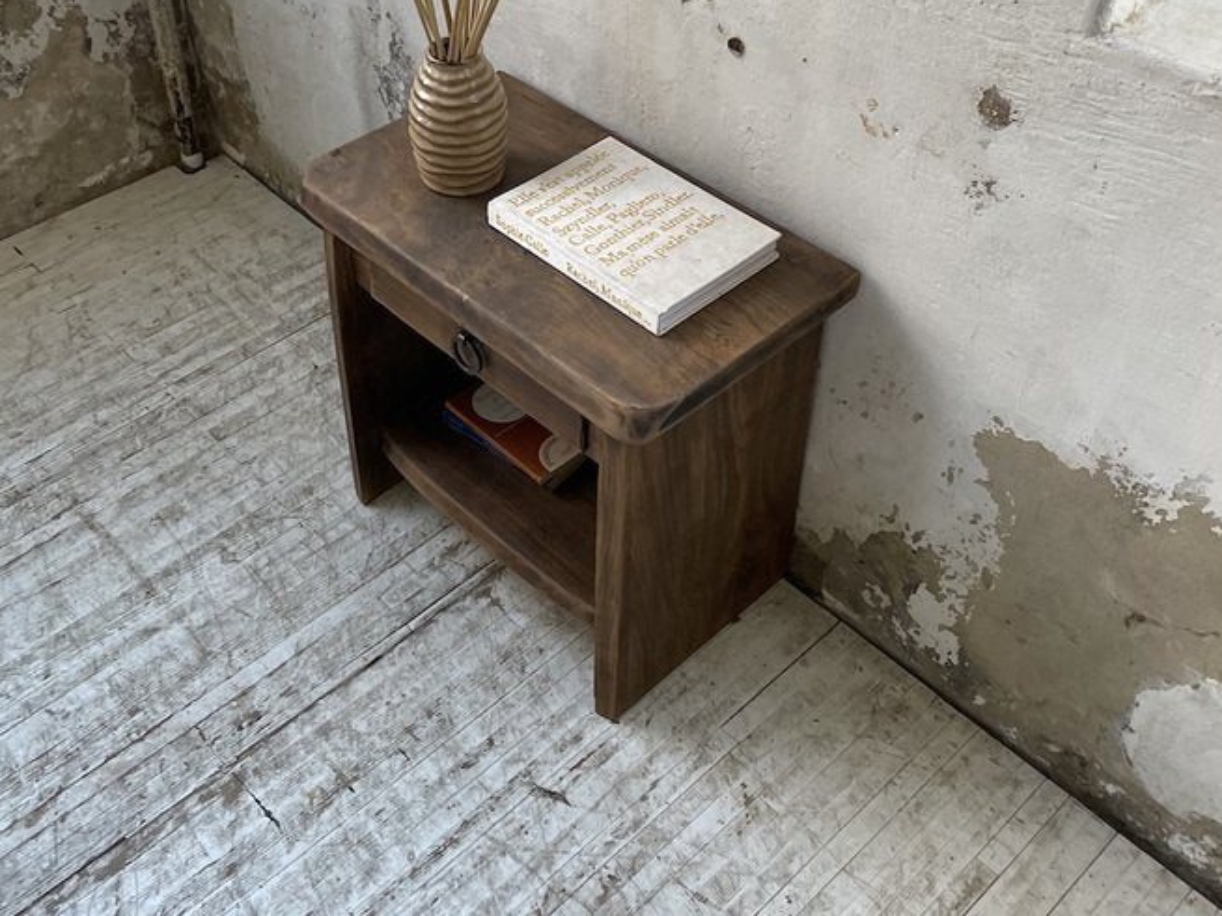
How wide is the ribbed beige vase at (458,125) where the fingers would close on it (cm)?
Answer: Something like 9.4 cm.
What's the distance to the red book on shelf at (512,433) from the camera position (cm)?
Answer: The red book on shelf at (512,433) sits about 202.5 cm away.
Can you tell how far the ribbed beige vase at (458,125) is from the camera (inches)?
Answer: The ribbed beige vase at (458,125) sits about 69.3 in away.
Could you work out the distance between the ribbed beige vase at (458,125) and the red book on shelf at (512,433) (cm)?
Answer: Around 41.4 cm, point to point.
